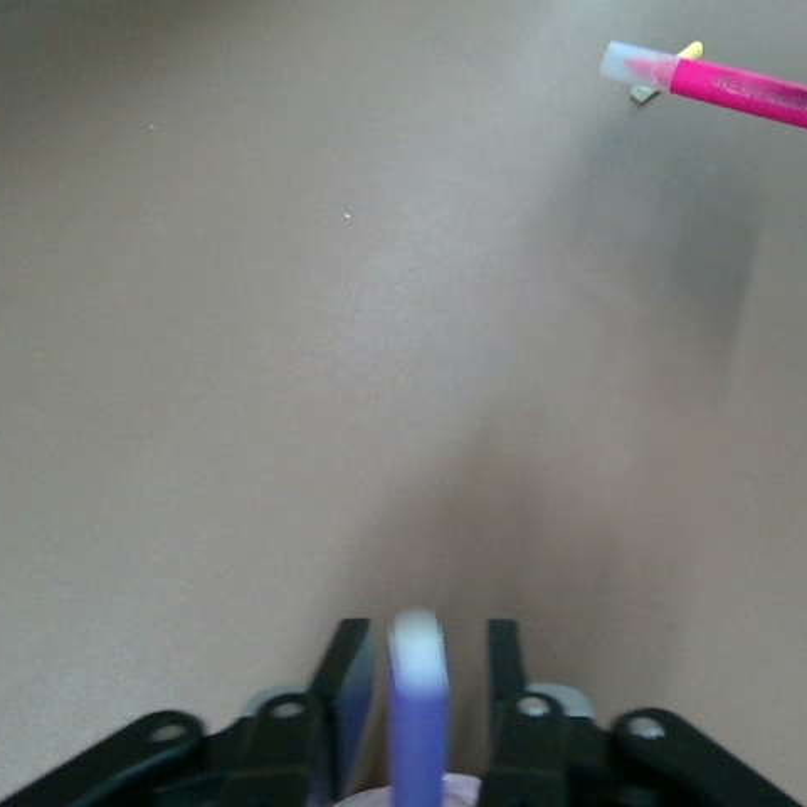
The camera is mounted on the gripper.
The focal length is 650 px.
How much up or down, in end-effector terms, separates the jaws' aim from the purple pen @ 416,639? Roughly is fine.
16 mm up
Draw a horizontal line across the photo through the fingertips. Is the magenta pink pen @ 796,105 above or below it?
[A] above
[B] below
A
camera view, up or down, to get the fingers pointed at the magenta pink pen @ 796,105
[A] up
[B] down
A
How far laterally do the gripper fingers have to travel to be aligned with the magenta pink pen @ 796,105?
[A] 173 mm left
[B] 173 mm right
B
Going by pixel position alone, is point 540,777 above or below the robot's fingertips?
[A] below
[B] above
A
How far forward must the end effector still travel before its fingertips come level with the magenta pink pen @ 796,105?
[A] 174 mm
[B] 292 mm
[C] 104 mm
A
